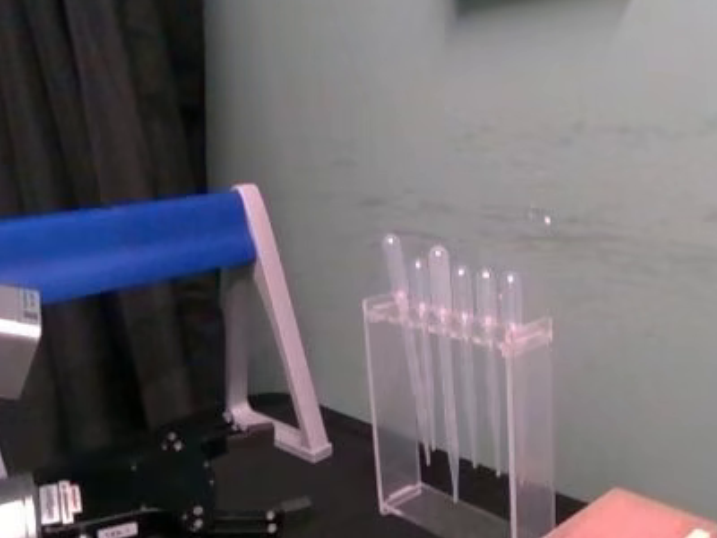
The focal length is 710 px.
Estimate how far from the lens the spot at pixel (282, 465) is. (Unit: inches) Approximately 28.3 in.
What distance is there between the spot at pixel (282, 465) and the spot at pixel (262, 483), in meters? Best guess: 0.038 m.
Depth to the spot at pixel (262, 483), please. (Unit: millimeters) It's roughly 685 mm from the lens.
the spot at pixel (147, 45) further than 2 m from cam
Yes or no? no
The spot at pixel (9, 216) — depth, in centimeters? The spot at pixel (9, 216) sits about 111.2 cm away.
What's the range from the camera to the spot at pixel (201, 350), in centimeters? Around 102.6 cm.
